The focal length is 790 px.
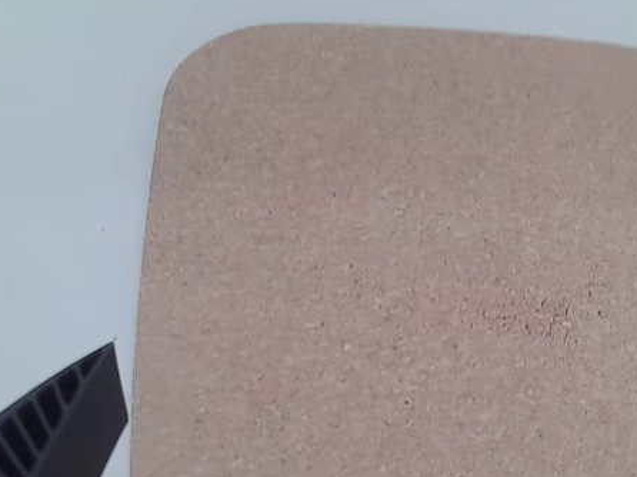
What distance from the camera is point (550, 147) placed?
0.270 meters

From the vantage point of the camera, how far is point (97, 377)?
12.0 cm

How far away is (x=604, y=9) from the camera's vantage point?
307mm

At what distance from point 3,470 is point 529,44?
258mm

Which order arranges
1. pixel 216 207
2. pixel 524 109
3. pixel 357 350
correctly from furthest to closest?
pixel 524 109
pixel 216 207
pixel 357 350

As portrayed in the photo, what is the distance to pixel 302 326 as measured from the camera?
0.783 ft

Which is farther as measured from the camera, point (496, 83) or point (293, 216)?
point (496, 83)

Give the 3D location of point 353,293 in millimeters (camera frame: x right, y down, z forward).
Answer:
(11, 17, 243)

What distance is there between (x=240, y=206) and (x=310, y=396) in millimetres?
67

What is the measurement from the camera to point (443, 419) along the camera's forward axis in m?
0.226

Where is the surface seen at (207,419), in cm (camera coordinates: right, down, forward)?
(-3.3, 5.3, 22.6)

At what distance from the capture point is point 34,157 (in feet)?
0.873

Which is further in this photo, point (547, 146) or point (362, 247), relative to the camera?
point (547, 146)

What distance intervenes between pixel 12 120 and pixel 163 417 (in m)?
0.131

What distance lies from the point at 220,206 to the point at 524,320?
0.105 metres

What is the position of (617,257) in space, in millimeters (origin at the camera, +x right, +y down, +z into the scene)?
(100, 6, 252)

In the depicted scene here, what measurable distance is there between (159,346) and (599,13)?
0.223 m

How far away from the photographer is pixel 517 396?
0.230m

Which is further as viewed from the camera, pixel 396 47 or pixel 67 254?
pixel 396 47

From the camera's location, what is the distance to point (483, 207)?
25.8 cm

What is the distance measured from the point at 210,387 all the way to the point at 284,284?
0.040 metres

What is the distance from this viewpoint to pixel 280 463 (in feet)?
0.722

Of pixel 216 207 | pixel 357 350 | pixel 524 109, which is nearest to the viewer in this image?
pixel 357 350
